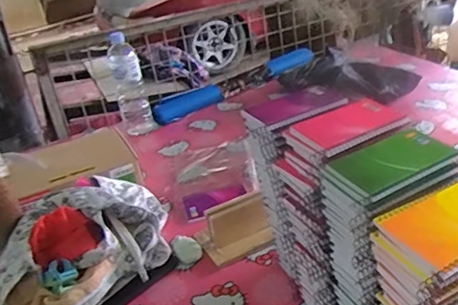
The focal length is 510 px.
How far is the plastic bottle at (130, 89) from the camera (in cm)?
135.3
